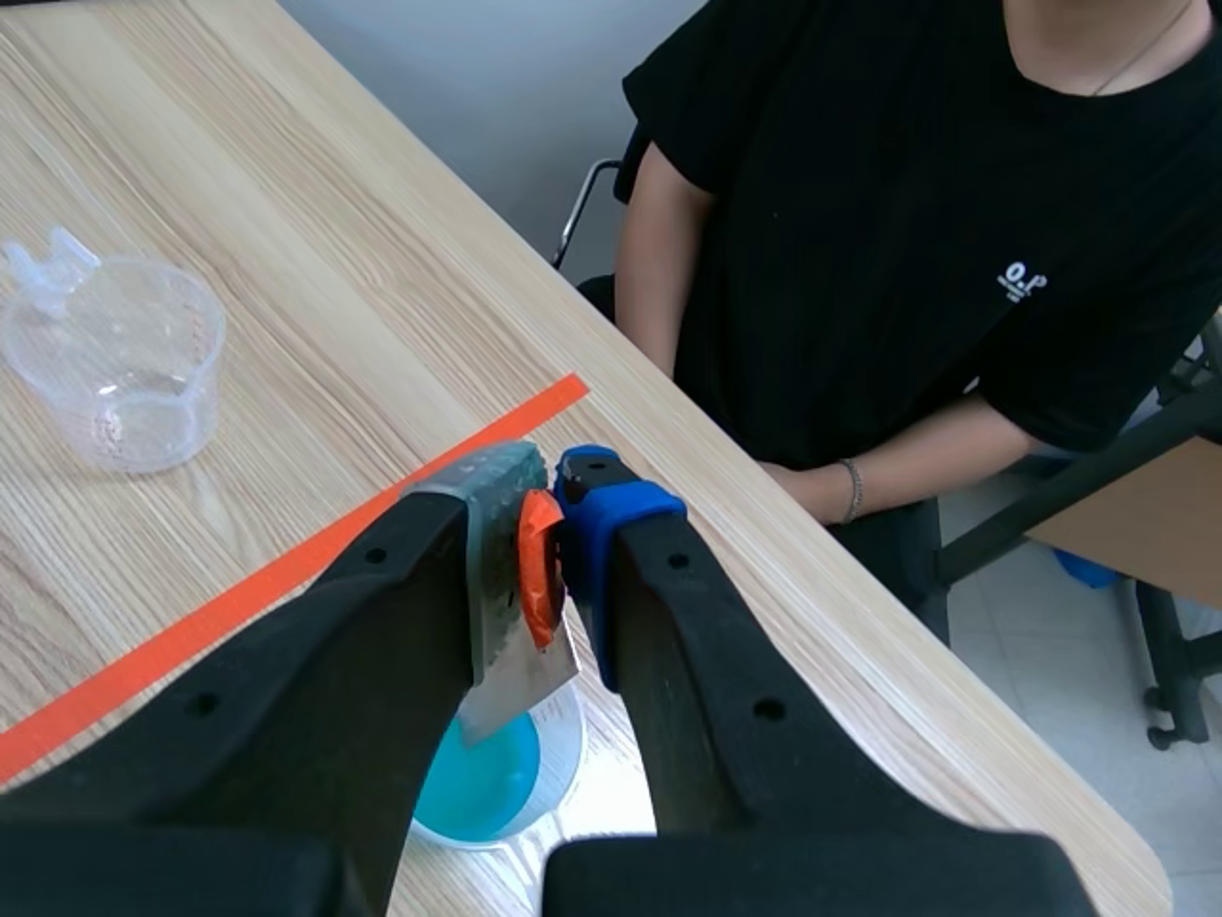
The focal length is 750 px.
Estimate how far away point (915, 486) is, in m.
0.75
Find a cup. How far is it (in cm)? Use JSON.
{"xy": [117, 339], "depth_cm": 42.5}
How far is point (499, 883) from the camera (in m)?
0.37
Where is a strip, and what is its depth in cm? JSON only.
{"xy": [142, 667], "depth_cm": 36.6}
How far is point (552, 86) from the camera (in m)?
0.90
